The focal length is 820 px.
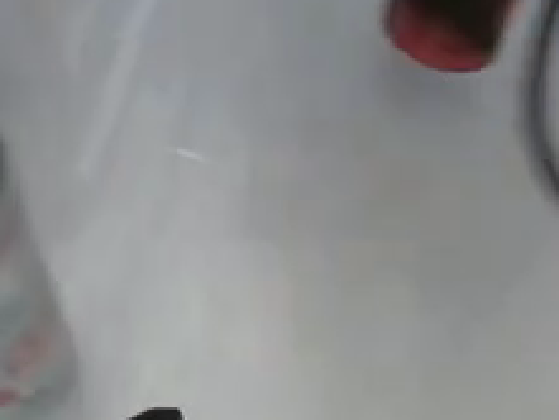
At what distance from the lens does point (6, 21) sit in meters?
0.44

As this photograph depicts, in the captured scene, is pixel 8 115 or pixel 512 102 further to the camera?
pixel 512 102

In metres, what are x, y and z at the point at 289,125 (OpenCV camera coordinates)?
(0.007, -0.043, 0.431)

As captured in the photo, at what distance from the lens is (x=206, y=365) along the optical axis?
363 mm

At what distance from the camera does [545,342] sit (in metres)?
0.39

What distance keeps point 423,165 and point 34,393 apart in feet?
0.72

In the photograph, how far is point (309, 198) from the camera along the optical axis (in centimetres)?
41.1

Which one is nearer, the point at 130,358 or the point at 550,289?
the point at 130,358

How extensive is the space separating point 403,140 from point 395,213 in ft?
0.15

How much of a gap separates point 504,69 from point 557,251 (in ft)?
0.38

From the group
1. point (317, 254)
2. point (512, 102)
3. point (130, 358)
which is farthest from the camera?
point (512, 102)

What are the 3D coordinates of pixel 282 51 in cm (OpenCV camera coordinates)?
(0.3, -8.4, 45.4)

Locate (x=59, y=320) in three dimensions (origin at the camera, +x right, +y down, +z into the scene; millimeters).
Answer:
(-80, 41, 313)

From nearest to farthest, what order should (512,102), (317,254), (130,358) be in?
(130,358), (317,254), (512,102)

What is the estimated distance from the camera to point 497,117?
17.69 inches

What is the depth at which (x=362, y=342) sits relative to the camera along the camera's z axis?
14.81 inches

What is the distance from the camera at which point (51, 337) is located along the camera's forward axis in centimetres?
30.4

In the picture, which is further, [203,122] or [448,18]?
[203,122]

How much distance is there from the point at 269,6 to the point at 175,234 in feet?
0.49

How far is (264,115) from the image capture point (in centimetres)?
43.2

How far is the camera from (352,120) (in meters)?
0.44

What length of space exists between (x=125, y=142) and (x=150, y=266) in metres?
0.07

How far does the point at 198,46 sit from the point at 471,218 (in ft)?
0.55
